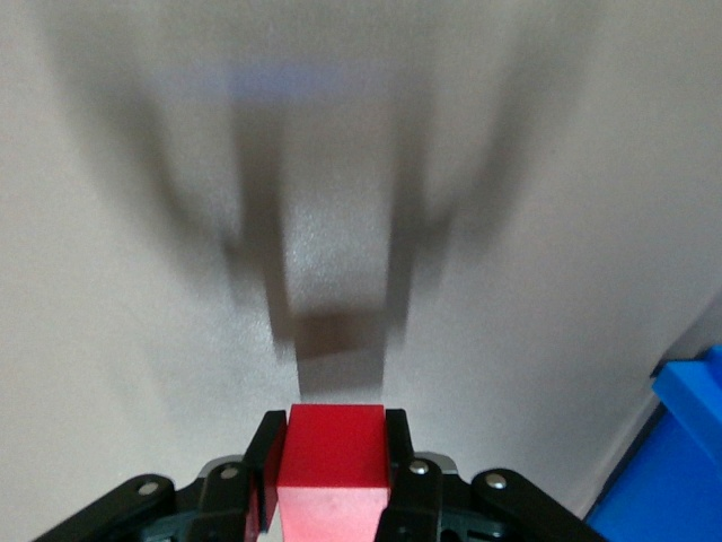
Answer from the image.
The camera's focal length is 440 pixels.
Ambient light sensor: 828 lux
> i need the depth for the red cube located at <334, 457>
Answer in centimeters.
13.8 cm
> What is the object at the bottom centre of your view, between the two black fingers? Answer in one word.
Block
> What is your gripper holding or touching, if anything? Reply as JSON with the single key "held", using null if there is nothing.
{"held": "red block"}
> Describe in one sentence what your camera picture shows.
A black gripper holds a red block above a pale, plain surface marked by the gripper's shadows, with part of a blue object at the lower right.
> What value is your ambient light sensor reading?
My ambient light sensor reads 828 lux.
